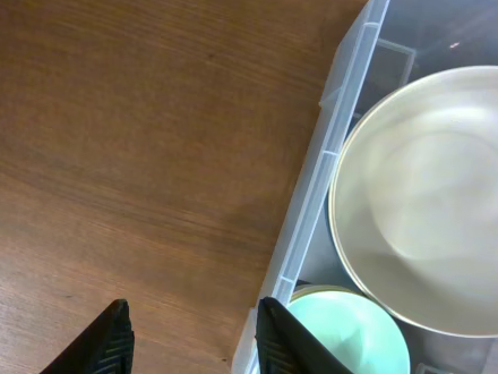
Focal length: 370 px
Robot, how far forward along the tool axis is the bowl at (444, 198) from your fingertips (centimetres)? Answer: 21.9
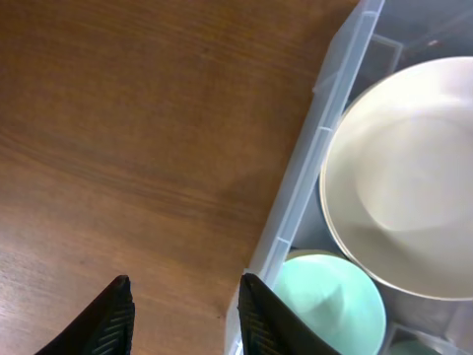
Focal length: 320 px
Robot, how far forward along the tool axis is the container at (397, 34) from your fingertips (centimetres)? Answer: 28.7
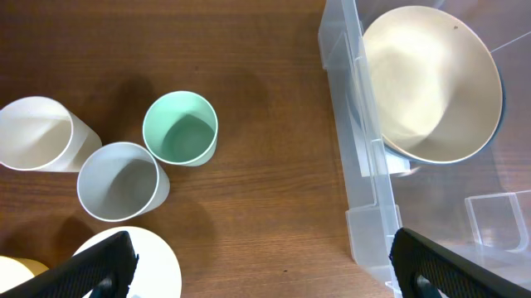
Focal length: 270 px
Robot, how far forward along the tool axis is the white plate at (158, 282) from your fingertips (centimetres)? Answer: 13.5
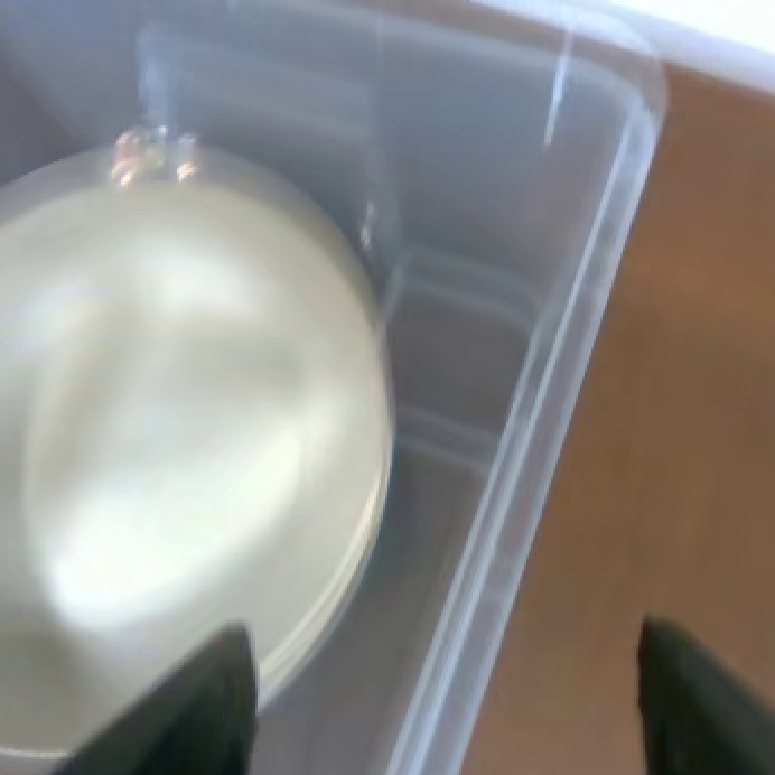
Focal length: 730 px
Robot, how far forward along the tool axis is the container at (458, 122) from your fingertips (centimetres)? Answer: 18.0
